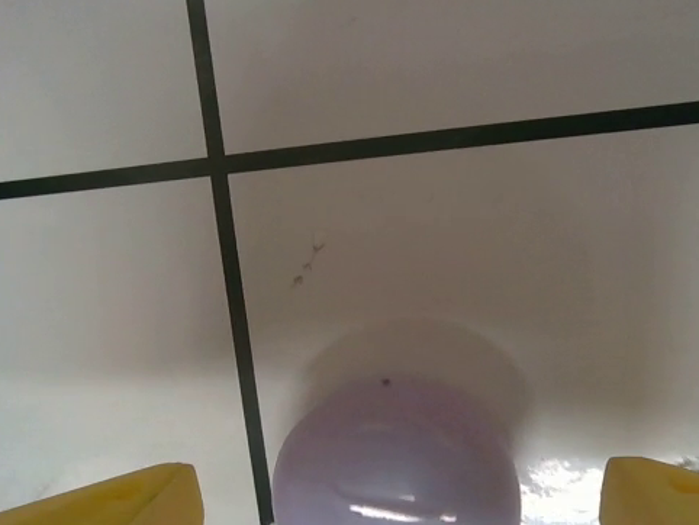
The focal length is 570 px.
Operator: How much distance lies between the lilac charging case located at x=398, y=493 and the bright glint located at x=569, y=473, point to point in mm? A rough figure will do.
Robot: Approx. 38 millimetres.
Operator: How far away from the viewer does the bright glint located at x=569, y=473 sit in mm? A rough figure will do.
Robot: Approx. 115 millimetres.
Operator: Can you tell how far the lilac charging case located at x=398, y=493 is from the camera in mm? A rough figure will do.
Robot: Approx. 105 millimetres.
Operator: What depth would a depth sensor at the camera report for the spot at pixel x=311, y=116 in mm? A rough figure will do.
Robot: Approx. 118 millimetres.
Operator: depth check: the spot at pixel x=292, y=393 vs the spot at pixel x=646, y=89, which is farther
Robot: The spot at pixel x=292, y=393.
